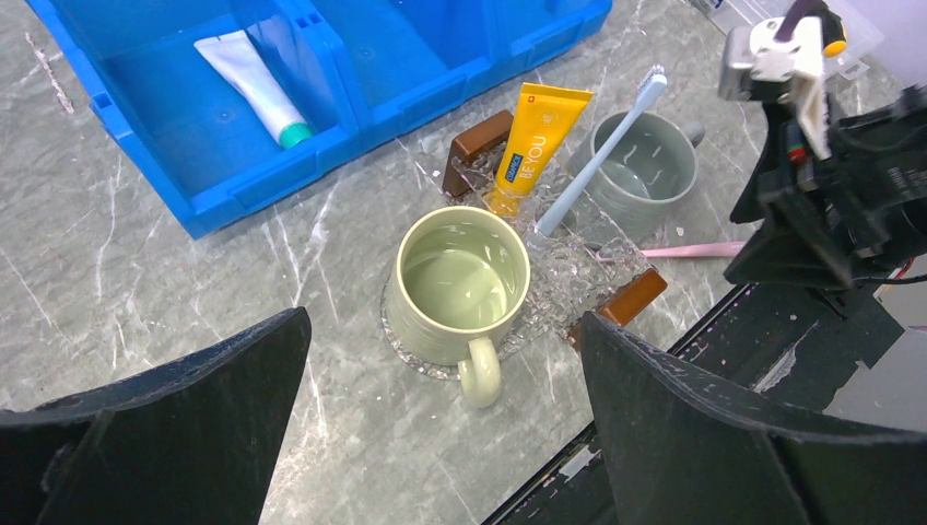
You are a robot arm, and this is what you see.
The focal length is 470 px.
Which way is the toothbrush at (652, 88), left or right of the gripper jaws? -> right
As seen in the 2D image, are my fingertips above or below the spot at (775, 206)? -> Below.
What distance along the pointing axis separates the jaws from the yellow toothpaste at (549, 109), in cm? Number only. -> 19.0
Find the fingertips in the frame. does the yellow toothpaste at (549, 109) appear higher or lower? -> Higher.
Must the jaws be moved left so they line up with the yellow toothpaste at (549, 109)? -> Nope.
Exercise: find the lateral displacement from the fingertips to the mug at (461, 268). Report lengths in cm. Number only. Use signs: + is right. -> +0.4
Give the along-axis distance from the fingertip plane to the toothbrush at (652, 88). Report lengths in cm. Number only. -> 17.2
